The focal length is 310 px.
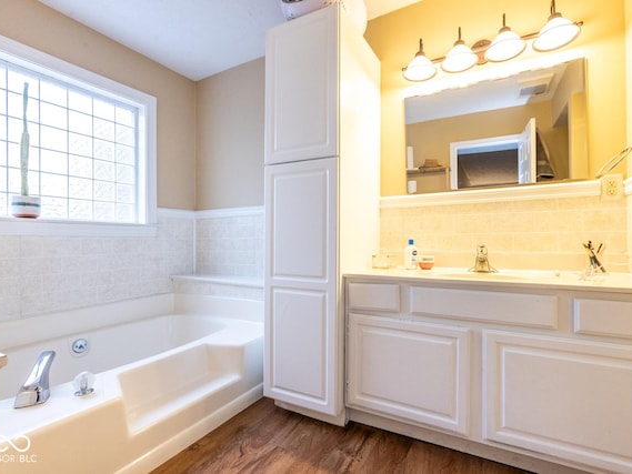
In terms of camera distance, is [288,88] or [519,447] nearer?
[519,447]

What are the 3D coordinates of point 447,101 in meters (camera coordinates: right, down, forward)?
(0.81, -0.84, 1.87)

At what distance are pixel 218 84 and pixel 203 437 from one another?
2824 millimetres

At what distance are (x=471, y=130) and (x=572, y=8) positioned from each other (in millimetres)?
740

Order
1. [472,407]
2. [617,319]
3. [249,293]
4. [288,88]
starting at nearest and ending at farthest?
[617,319] < [472,407] < [288,88] < [249,293]

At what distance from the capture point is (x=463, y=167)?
5.98 ft

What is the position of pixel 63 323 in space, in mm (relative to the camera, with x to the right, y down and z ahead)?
(-1672, 575, 2113)

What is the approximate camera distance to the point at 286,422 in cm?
168

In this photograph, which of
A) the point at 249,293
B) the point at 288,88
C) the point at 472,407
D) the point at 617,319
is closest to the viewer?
the point at 617,319

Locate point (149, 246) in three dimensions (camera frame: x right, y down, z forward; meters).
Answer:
(-1.41, 0.08, 2.67)

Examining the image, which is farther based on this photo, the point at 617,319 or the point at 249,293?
the point at 249,293

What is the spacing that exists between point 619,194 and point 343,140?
1.38 metres

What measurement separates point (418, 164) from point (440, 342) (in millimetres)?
1112

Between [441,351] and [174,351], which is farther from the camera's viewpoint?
[174,351]

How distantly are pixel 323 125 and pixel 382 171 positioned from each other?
644 mm

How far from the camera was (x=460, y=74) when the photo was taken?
1839mm

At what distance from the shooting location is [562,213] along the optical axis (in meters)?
1.57

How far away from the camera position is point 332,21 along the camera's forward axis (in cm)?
157

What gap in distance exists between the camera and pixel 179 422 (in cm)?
147

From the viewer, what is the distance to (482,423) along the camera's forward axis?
129 cm

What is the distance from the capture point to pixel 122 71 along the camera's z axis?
2.51 meters

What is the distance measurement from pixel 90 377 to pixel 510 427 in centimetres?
174

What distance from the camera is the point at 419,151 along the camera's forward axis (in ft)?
6.41
